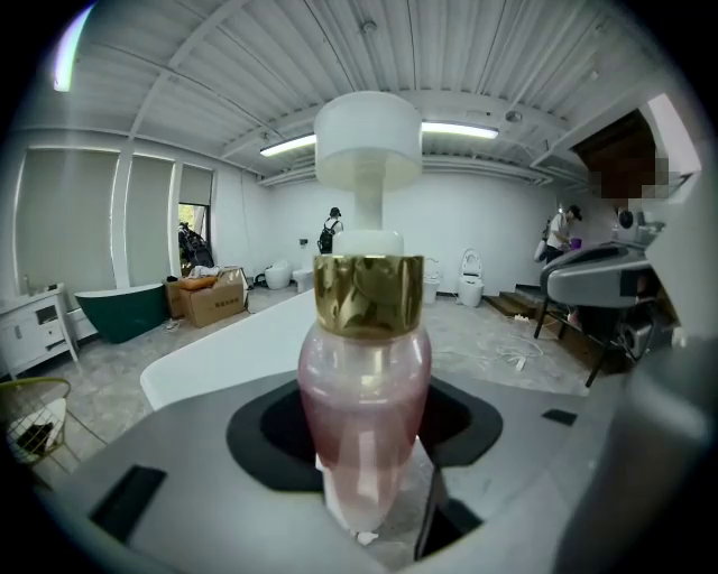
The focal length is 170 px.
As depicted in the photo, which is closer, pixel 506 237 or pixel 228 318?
pixel 228 318

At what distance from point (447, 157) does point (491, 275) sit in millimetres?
2355

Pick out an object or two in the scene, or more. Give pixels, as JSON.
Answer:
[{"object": "pink pump bottle", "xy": [365, 416]}]

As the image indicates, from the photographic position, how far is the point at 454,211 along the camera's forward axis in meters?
2.82

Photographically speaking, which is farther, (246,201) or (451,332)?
(246,201)

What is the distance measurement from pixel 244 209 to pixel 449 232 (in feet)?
14.13

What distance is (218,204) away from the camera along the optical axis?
2557 mm

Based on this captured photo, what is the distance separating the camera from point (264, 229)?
3711 mm

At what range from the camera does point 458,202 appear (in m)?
2.77

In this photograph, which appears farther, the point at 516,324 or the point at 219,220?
the point at 219,220

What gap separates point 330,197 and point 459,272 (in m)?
3.08

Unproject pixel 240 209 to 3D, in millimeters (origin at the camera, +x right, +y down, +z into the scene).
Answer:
(-2624, -1644, 3041)

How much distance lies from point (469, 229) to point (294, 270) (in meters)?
3.93

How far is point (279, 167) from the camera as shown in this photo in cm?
321.7

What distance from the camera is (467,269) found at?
281.6cm

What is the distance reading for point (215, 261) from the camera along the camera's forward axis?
273.3 centimetres

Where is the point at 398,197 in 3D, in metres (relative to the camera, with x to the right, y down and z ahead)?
(0.722, -1.691, 3.045)

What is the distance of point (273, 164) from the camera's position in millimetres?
3038
